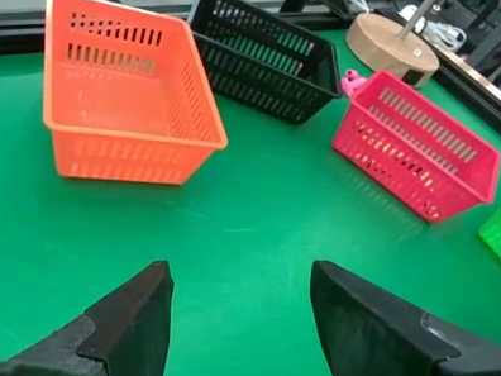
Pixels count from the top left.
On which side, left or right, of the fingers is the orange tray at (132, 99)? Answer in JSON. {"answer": "left"}
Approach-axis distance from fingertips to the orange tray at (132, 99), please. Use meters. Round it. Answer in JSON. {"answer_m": 0.27}
